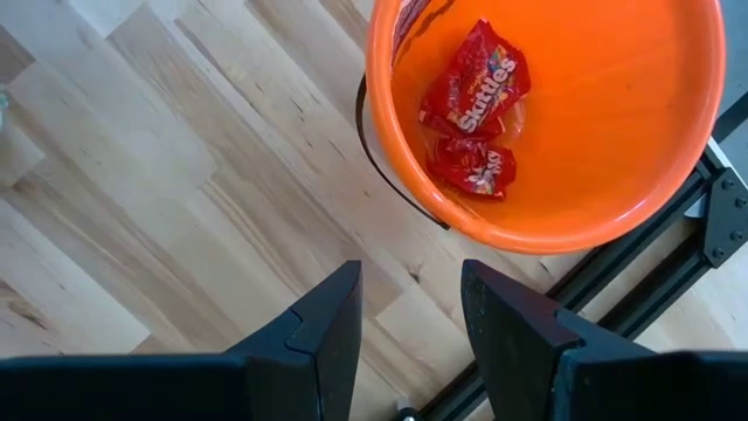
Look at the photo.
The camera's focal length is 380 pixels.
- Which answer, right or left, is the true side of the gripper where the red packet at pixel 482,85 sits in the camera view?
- right
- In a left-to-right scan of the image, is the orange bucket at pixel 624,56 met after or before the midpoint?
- after
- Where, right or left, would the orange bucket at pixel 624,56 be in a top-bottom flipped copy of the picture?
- right
